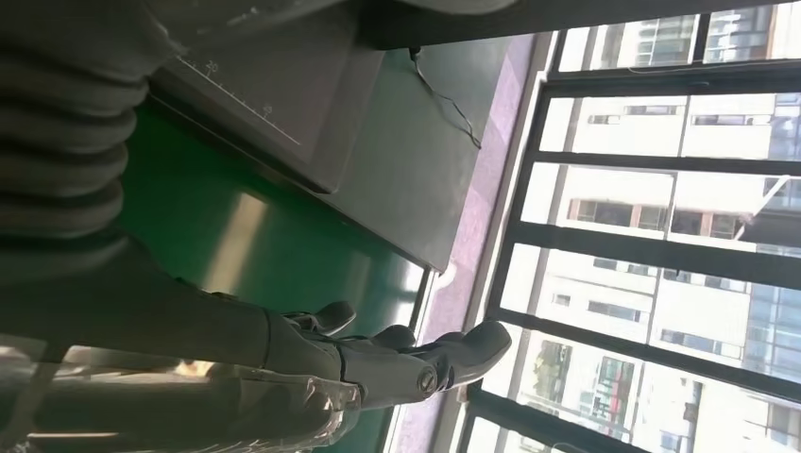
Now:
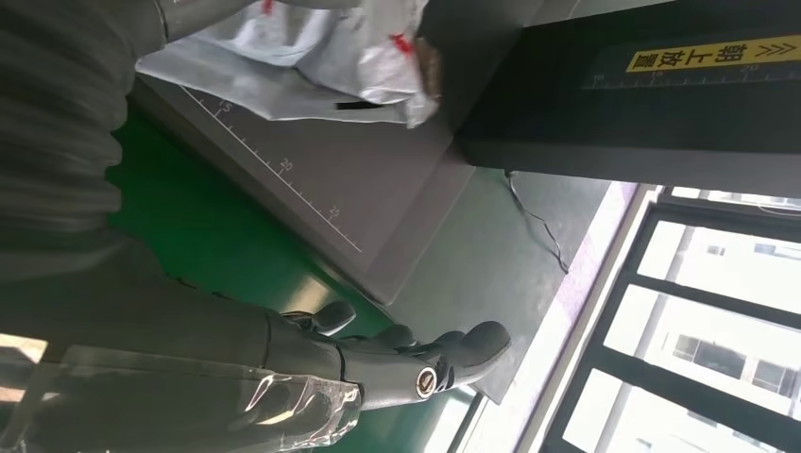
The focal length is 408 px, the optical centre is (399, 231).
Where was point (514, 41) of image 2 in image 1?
out of view
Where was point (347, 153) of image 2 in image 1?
[265, 49]
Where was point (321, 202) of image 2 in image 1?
[253, 99]
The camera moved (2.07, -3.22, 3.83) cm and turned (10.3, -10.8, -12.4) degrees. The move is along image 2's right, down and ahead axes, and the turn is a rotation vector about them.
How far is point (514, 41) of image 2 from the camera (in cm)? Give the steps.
Match in image 1: out of view, so can't triangulate
Estimated depth ≈ 36.0 cm
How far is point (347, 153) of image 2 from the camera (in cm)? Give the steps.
Match in image 1: (265, 49)
Lens distortion: small
With the camera's turn undone = (265, 49) rotated by (-10.3, 10.8, 12.4) degrees = (382, 121)
Parallax in x = 382 − 347 = 35 px
Pixels from centre = 382 − 399 = -17 px
Depth = (focal length × move right − pixels from centre × move ahead) / parallax = (408 × 2.07 − (-17) × 3.83) / 35 = (844.56 − (-65.11)) / 35 = 909.67 / 35 = 26.0 cm
